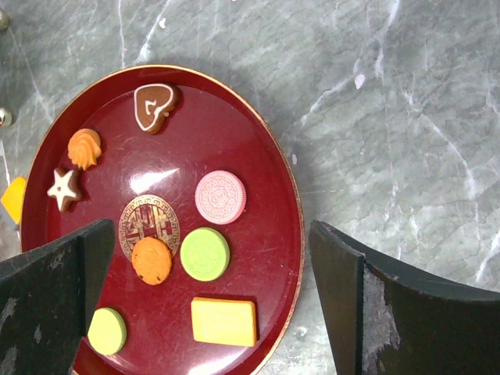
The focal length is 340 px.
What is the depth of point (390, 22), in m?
0.25
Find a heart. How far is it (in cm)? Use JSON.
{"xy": [155, 105], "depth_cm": 31.1}
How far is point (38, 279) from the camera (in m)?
0.09
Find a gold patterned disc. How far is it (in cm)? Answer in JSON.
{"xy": [144, 219], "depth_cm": 32.2}
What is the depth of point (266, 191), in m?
0.28
